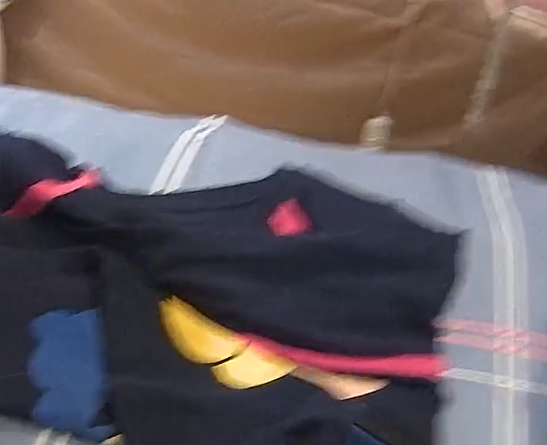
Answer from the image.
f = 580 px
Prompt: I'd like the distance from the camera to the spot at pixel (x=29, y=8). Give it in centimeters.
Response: It's about 116.6cm away.

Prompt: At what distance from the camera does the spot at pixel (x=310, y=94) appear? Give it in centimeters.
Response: The spot at pixel (x=310, y=94) sits about 123.3cm away.

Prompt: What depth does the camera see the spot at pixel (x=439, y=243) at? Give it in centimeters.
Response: I'd estimate 43.2cm.

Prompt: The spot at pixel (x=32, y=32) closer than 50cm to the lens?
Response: nope

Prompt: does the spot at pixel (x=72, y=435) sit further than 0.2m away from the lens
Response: yep

